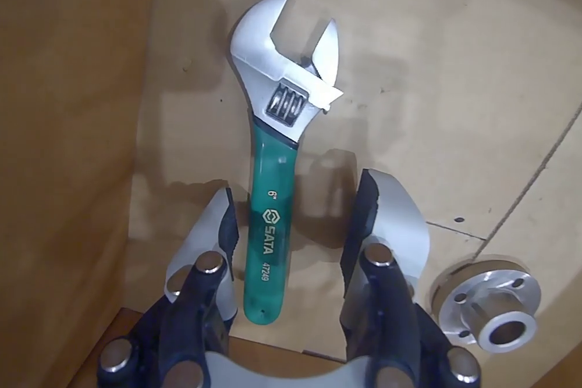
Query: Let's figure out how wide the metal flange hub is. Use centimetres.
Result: 6.0 centimetres
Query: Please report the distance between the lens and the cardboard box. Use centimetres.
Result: 6.8 centimetres
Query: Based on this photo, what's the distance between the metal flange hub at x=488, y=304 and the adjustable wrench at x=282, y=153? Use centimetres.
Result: 13.0 centimetres
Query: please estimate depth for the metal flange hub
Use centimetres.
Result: 13.8 centimetres
